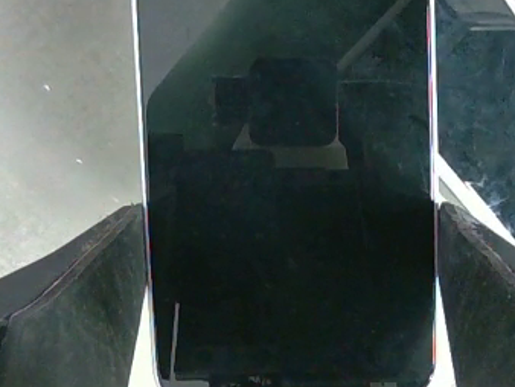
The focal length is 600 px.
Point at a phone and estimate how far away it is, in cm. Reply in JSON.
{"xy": [282, 22], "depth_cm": 13.7}
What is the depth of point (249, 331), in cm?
14.4
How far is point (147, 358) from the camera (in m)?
0.234
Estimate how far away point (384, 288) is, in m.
0.144
